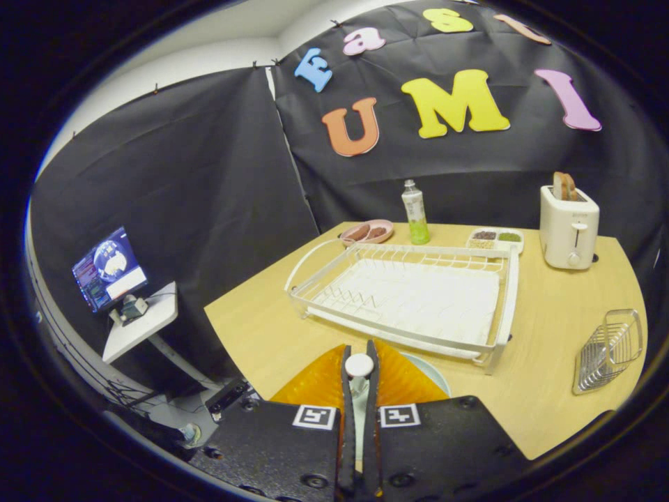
Operator: Nearer to camera: the pink bowl at (x=366, y=233), or the small divided white tray at (x=495, y=239)?
Robot: the small divided white tray
Operator: Please identify which of the pale round plate at (x=432, y=371) and the white spoon at (x=358, y=366) is nearest the camera.
Robot: the white spoon
Operator: how far pixel (x=283, y=150) from pixel (x=306, y=381)
Robot: around 1.219 metres
Operator: From where the camera sits, does pixel (x=306, y=381) lie nearer than pixel (x=283, y=150)? (Y/N)
Robot: Y
Operator: Any idea how far the pink bowl at (x=366, y=233) is from the small divided white tray at (x=495, y=239)?
Robot: around 0.461 metres
